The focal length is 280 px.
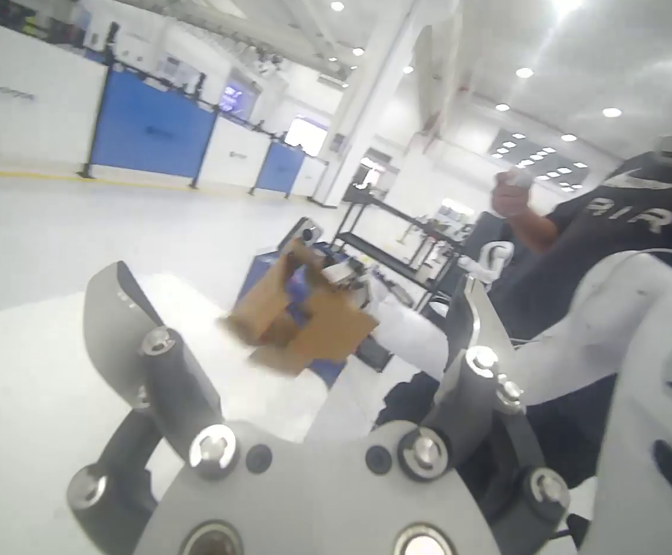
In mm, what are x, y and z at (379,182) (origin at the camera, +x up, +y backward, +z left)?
(2625, -7756, -1217)

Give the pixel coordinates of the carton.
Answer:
[296, 324]

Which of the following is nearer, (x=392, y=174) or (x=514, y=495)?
(x=514, y=495)

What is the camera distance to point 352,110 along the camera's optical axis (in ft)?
19.164

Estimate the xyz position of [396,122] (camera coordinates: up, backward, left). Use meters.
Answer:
(4.074, -7.254, -1.596)

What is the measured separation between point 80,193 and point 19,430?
2.976 meters

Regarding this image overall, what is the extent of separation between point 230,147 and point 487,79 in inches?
230.50

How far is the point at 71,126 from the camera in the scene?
2354 millimetres

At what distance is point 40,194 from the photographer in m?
2.040

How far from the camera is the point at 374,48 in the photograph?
5278 mm

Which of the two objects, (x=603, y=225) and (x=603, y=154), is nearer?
(x=603, y=225)

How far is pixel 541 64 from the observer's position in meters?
4.921

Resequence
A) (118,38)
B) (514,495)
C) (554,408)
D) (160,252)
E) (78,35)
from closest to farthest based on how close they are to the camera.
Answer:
(514,495) < (554,408) < (160,252) < (78,35) < (118,38)

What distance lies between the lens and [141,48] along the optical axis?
438.2 cm

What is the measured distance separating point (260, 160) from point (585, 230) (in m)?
4.934

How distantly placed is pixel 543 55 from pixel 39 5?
8497 millimetres

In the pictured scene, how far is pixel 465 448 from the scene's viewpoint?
0.067 m

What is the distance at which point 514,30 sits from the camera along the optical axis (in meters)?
4.559
